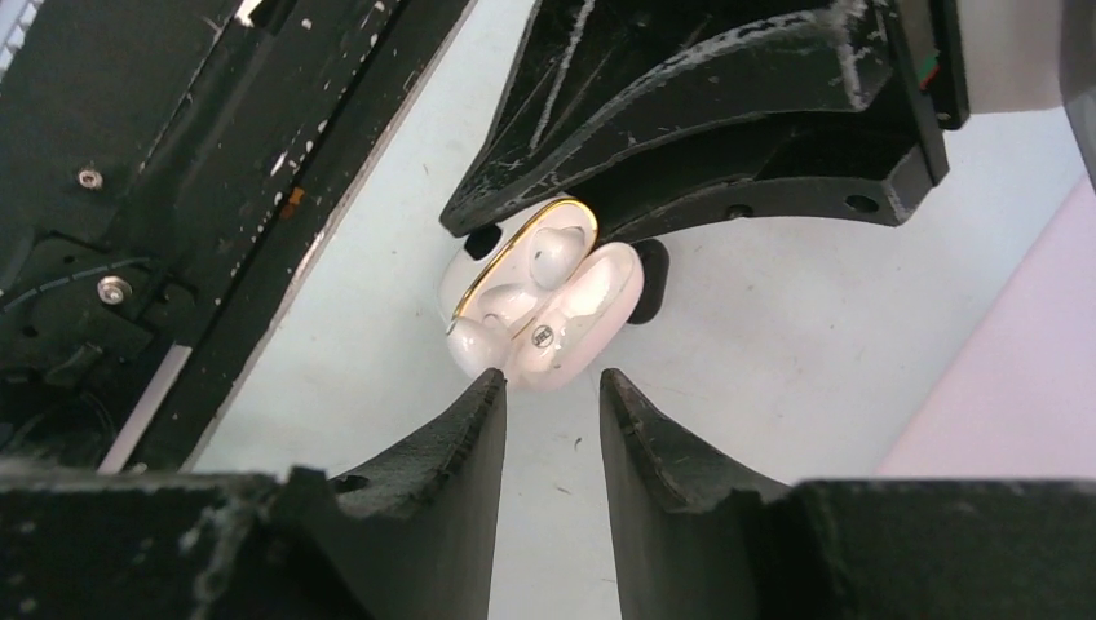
Given the earbud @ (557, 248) and the charging case @ (538, 296), the object that is smaller in reality is the earbud.
Seen from the camera, the offset of the charging case @ (538, 296) from the earbud @ (557, 248) is 0.2 in left, 0.5 in down and 0.2 in forward.
